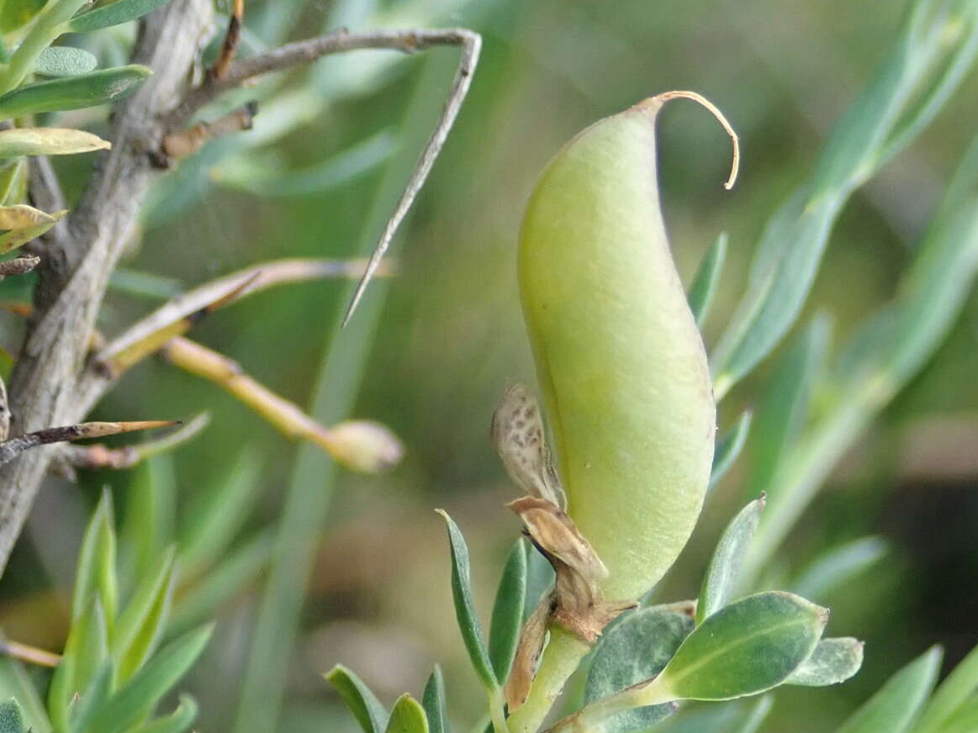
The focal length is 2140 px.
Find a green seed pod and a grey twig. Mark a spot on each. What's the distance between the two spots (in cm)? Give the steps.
Green seed pod: pixel (619, 348), depth ≈ 6.5 cm
Grey twig: pixel (314, 55), depth ≈ 6.8 cm
Gap across the image ≈ 1.4 cm
Depth gap = 6.8 - 6.5 = 0.3 cm
Straight-line distance = √(gap across the image² + depth gap²) = √(1.4² + 0.3²) = 1.4 cm
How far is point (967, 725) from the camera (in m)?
0.082
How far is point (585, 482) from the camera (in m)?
0.067
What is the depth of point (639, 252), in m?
0.066
